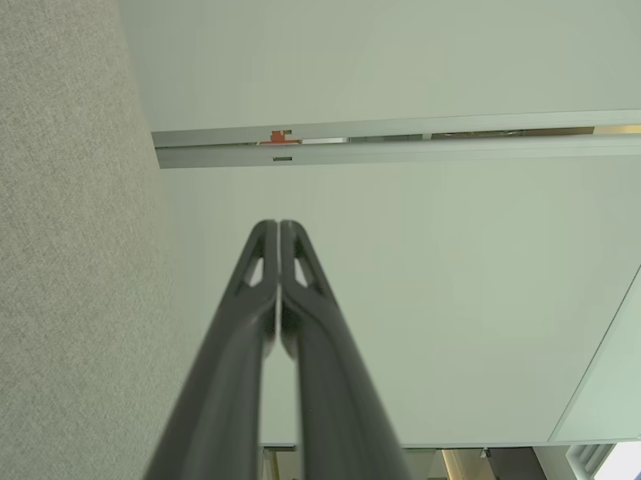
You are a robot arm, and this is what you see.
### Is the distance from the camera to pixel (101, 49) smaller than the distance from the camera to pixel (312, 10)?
yep

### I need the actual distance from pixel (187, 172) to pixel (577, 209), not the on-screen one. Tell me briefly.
Around 74.6 centimeters.

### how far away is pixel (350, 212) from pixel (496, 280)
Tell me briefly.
Somewhere around 36.5 centimeters.

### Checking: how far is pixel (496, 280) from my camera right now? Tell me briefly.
Around 93.8 centimeters.

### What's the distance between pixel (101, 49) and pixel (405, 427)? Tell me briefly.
125.1 centimeters or so.

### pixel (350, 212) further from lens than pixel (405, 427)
nope

